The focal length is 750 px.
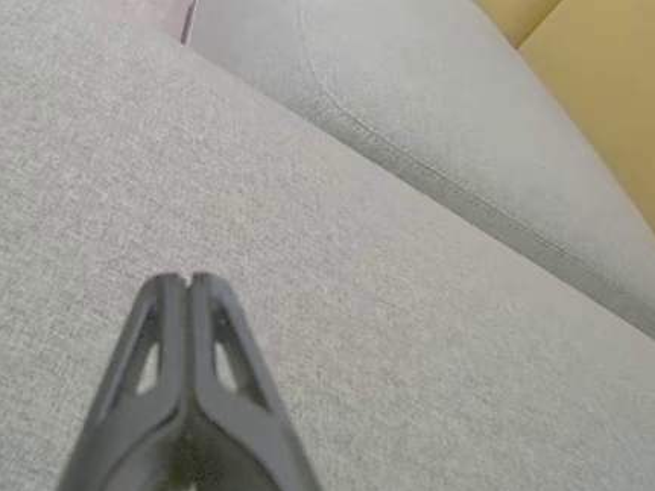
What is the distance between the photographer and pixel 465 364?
1.034ft

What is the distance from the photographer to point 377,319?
297 mm

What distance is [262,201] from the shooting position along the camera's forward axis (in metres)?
0.312

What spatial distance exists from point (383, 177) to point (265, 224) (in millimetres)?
157

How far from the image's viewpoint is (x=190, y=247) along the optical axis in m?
0.254

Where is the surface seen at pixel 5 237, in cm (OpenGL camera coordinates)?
(-9.2, 0.2, -20.1)

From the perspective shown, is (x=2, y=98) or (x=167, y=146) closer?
(x=2, y=98)

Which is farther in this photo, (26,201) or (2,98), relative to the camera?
(2,98)

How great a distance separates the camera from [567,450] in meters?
0.318

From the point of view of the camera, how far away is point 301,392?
23.7 centimetres

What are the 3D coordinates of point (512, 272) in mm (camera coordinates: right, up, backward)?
(102, -15, -448)

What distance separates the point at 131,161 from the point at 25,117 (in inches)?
1.66

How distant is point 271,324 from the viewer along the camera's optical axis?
253 mm

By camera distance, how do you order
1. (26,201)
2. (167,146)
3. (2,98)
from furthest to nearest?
(167,146) > (2,98) > (26,201)

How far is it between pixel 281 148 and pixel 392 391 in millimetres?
151

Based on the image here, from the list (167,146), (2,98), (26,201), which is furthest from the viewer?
(167,146)

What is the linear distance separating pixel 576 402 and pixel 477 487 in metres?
0.110

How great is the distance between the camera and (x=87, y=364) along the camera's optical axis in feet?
0.619

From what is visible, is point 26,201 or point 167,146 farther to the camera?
point 167,146

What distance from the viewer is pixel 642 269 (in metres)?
0.814

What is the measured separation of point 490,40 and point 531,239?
0.557 meters

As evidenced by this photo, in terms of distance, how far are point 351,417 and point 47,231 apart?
0.370 feet

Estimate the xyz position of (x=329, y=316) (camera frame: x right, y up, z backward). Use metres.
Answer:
(0.000, -0.026, -0.278)
